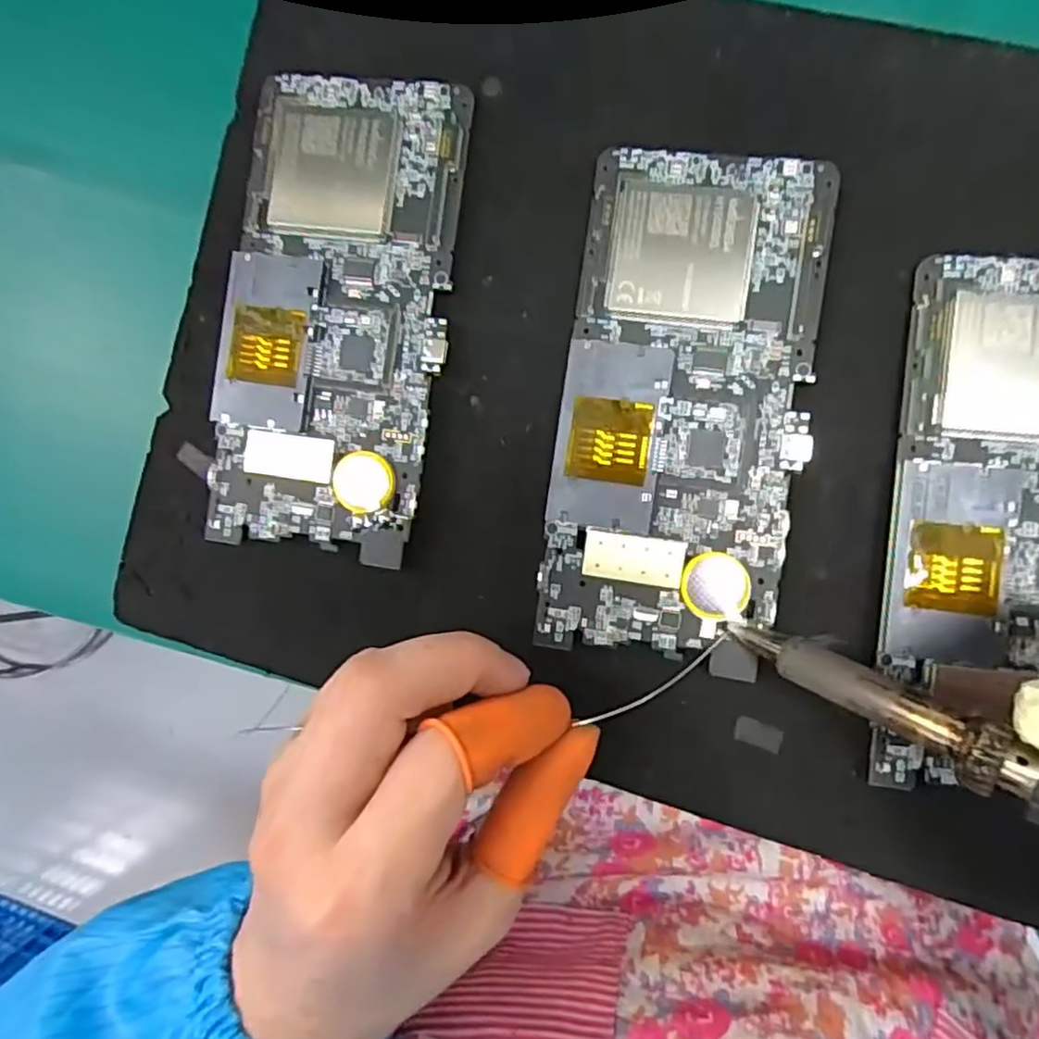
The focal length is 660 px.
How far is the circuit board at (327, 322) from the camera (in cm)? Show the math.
Edges: (376, 80), (287, 539)
Physical span ≈ 15.3 cm
Span in the image = √((376 - 287)² + (539 - 80)²) = 468 px
Depth = focal length × physical span / span in the image = 660 × 15.3 / 468 = 21.6 cm
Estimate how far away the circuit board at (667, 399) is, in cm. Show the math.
Edges: (720, 156), (658, 652)
Physical span ≈ 15.4 cm
Span in the image = √((720 - 658)² + (652 - 156)²) = 500 px
Depth = focal length × physical span / span in the image = 660 × 15.4 / 500 = 20.3 cm
